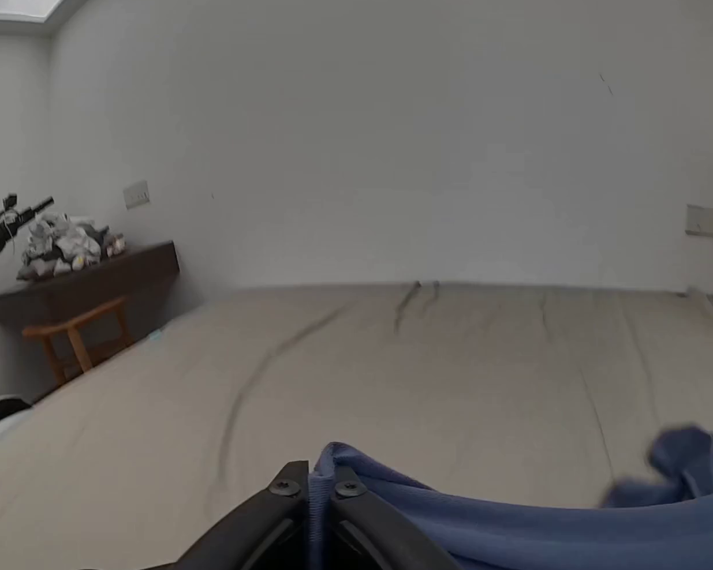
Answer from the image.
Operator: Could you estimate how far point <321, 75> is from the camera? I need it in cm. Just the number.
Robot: 90.8
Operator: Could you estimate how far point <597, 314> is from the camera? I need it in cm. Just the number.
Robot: 69.1
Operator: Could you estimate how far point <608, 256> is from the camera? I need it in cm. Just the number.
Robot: 84.4
